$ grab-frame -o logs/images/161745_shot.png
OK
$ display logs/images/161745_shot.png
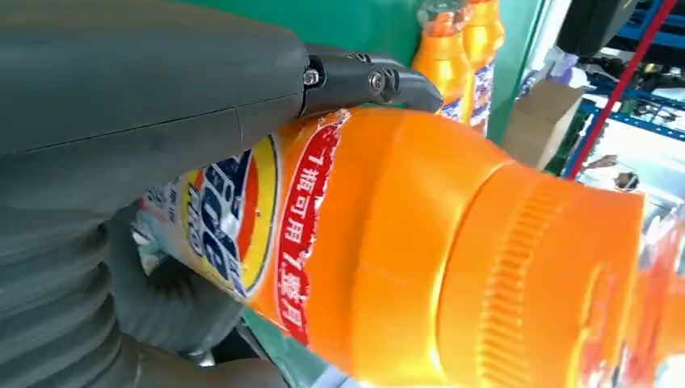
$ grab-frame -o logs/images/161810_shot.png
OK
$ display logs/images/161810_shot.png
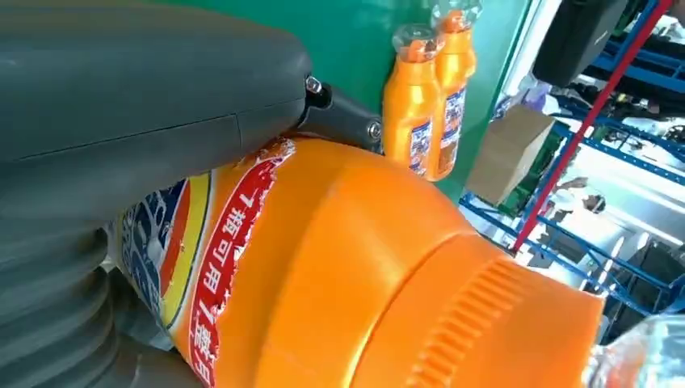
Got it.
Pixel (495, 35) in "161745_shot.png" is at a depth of 47.0 cm.
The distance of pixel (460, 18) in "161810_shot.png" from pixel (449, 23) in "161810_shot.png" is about 1.4 cm.
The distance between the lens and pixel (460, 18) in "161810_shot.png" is 44.7 cm.
